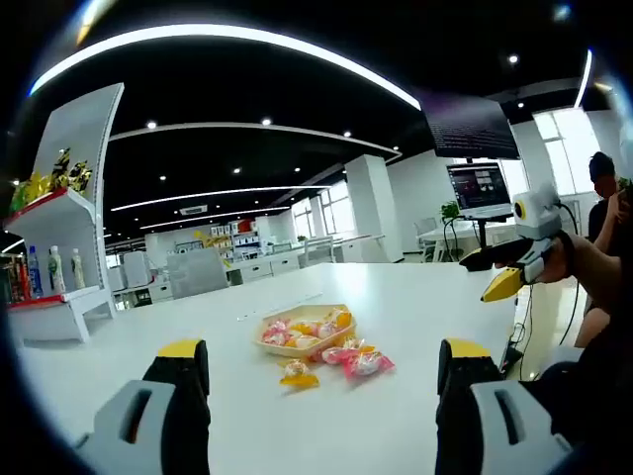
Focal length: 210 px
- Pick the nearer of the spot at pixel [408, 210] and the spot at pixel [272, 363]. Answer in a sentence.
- It looks like the spot at pixel [272, 363] is nearer.
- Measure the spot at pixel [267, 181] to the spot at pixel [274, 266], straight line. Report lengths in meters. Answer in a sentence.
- They're about 3.48 meters apart.
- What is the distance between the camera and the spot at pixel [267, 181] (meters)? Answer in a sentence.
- That's 5.33 meters.
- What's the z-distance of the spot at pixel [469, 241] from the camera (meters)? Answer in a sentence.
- The camera is 2.26 meters from the spot at pixel [469, 241].
